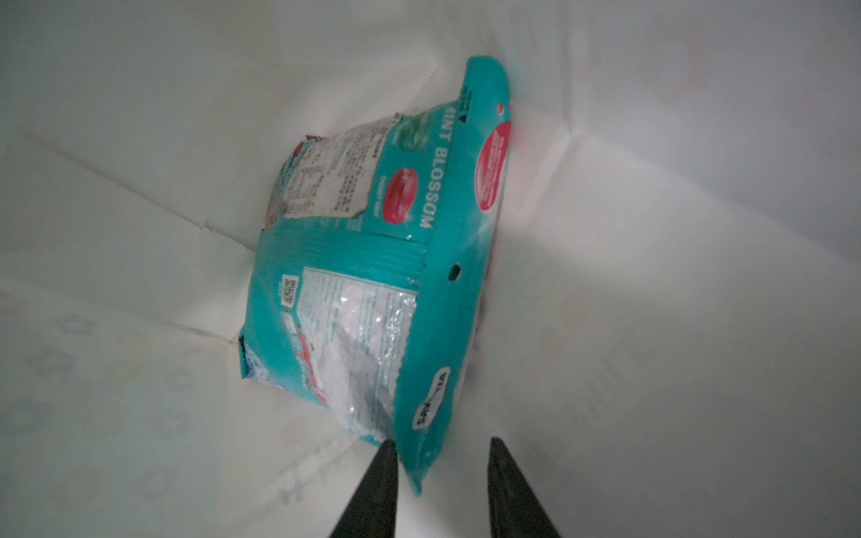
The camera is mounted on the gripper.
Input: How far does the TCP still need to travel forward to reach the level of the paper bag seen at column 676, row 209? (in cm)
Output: Approximately 4.5 centimeters.
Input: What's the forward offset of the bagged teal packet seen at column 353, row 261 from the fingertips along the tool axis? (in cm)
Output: Approximately 4.0 centimeters.
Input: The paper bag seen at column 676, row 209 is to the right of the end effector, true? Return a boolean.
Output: True
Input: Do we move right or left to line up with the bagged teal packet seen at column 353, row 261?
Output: From what I can see, left.
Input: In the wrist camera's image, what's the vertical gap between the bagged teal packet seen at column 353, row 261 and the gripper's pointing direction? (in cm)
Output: That's 4.4 centimeters up, gripper frame.
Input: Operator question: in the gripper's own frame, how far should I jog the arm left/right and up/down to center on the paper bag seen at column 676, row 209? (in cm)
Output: It's 8.7 centimeters right and 6.0 centimeters up.
